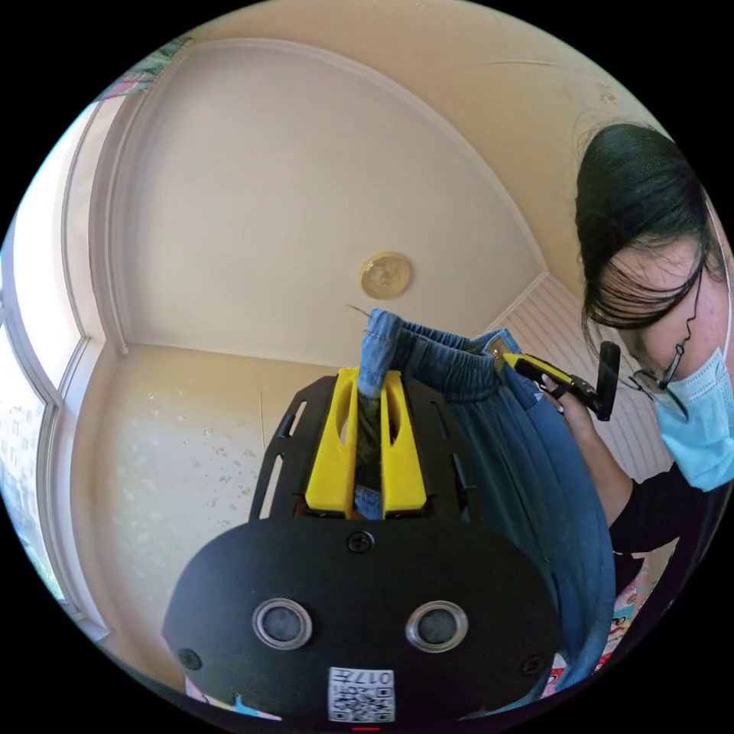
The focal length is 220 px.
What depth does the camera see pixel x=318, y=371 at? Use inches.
90 inches

